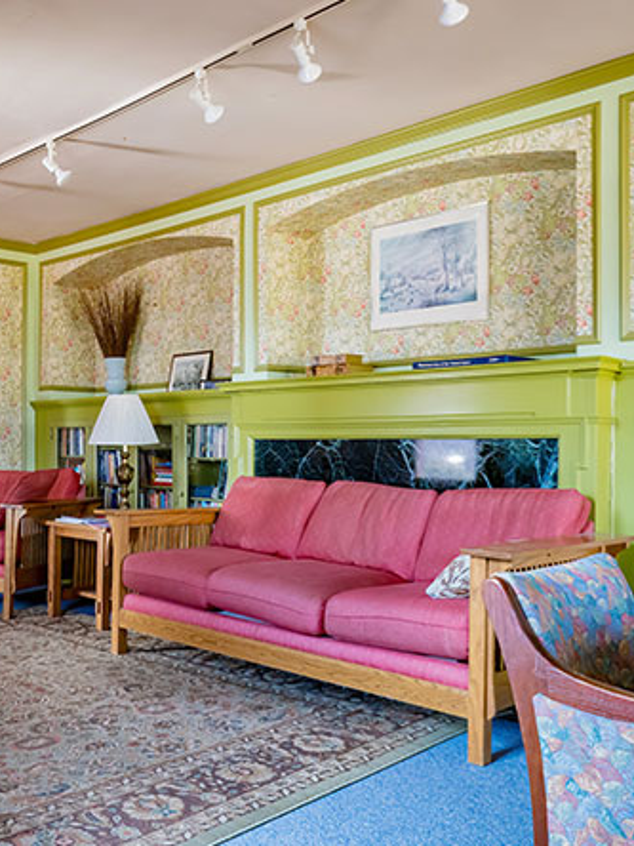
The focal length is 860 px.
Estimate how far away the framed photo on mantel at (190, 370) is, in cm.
600.8
